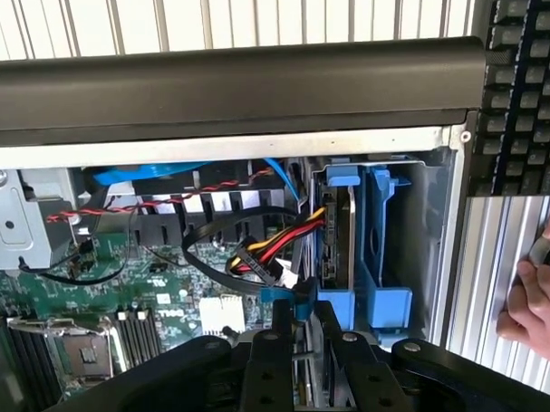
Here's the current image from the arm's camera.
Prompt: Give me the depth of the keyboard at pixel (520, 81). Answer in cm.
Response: 28.8 cm

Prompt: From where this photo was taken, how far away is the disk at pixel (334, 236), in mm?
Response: 200 mm

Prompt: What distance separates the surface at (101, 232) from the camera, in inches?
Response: 13.8 in

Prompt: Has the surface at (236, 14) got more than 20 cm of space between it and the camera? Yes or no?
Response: Yes

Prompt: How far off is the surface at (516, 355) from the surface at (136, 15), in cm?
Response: 54.5 cm

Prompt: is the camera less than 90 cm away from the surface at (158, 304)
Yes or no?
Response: Yes

